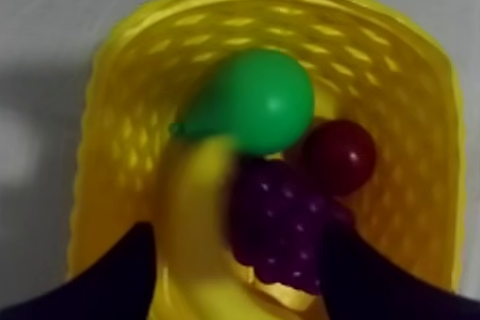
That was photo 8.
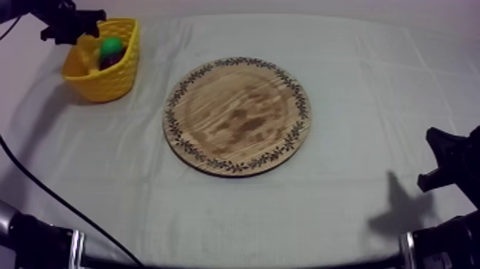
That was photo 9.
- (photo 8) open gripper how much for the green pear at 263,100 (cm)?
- 7.5 centimetres.
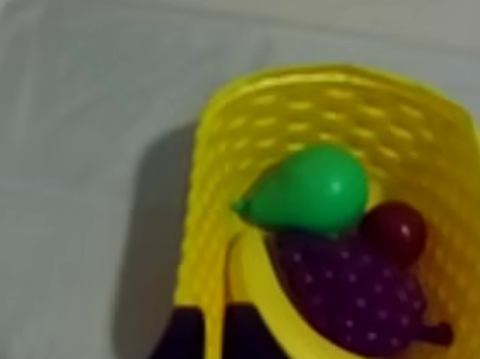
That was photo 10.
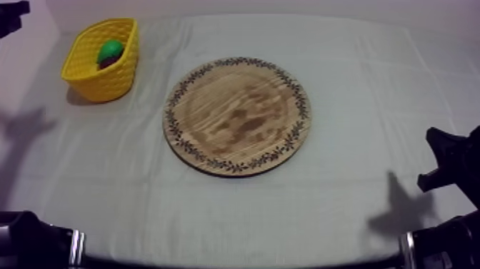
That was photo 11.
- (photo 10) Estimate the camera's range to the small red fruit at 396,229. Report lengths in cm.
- 45.2 centimetres.
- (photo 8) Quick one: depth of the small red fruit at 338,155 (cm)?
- 26.8 centimetres.
